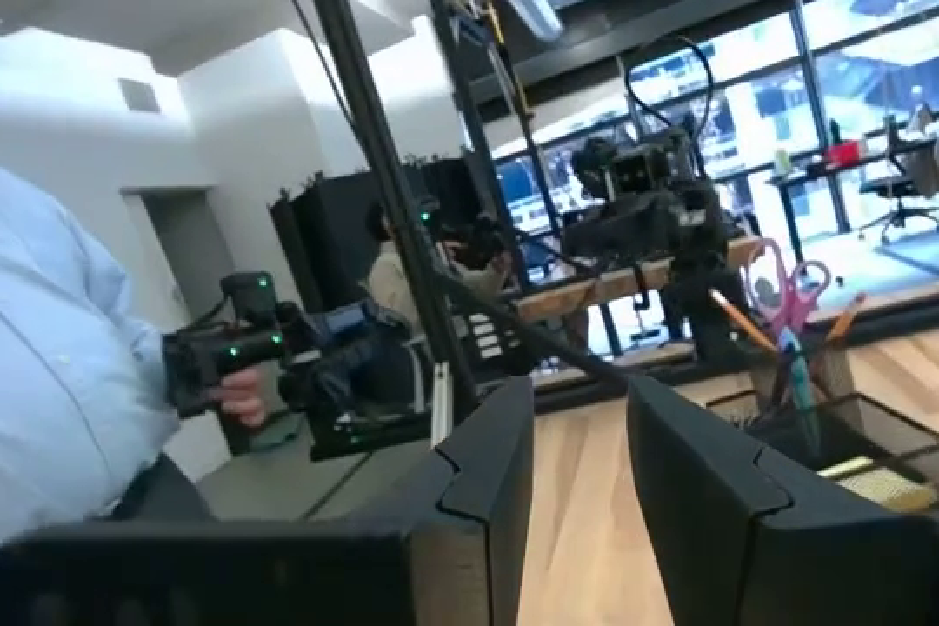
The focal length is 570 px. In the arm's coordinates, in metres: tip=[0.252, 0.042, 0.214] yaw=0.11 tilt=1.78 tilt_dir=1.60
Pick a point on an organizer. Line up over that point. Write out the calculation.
Organizer: at (839, 433)
Spot straight below the gripper: below the picture
Offset right in the picture: about 0.188 m
Offset up in the picture: about 0.348 m
Picture right, in the arm's axes = (cos(yaw), sin(yaw)) = (cos(0.11), sin(0.11)) = (0.994, 0.110)
Picture up, in the arm's axes = (-sin(yaw), cos(yaw)) = (-0.110, 0.994)
Move = offset right * picture right + offset up * picture up = 0.188 * (0.994, 0.110) + 0.348 * (-0.110, 0.994) = (0.149, 0.367) m
Goal = tip + move = (0.252, 0.042) + (0.149, 0.367) = (0.401, 0.409) m
Distance to move = sqrt(0.149^2 + 0.367^2) = 0.396 m
Lined up already (within 0.02 m)? 0.396 >= 0.02, so no
